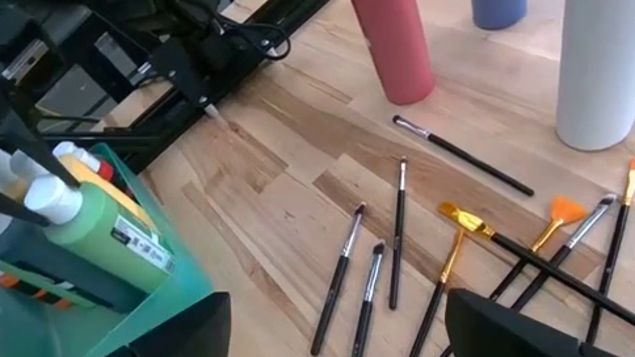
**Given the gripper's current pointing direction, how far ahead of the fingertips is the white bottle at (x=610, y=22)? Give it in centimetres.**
Still 15.9 cm.

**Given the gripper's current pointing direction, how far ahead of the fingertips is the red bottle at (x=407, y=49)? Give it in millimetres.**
Estimated 300 mm.

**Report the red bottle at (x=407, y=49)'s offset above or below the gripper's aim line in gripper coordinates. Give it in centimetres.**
The up/down offset of the red bottle at (x=407, y=49) from the tool axis, in the tool frame, is 7.5 cm up.

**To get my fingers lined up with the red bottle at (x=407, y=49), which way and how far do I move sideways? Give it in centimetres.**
Maybe 7.5 cm right.

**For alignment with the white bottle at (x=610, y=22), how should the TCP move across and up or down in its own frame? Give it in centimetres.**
Move the gripper 15.4 cm right and 8.2 cm up.

